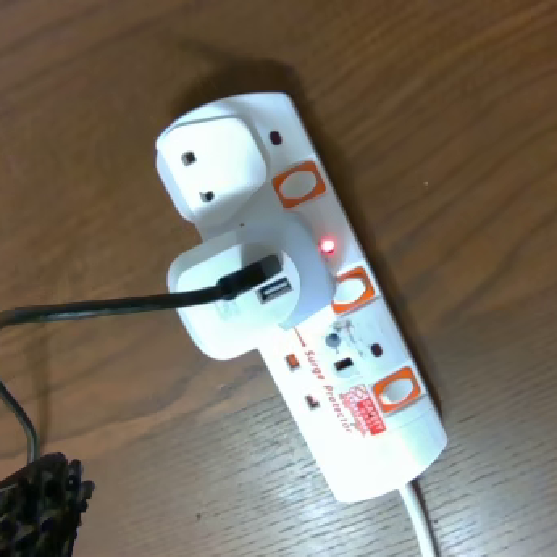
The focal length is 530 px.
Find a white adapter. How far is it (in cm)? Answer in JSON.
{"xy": [239, 168], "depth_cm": 23.8}
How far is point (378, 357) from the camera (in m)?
0.253
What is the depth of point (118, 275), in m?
0.287
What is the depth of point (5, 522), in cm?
7.6
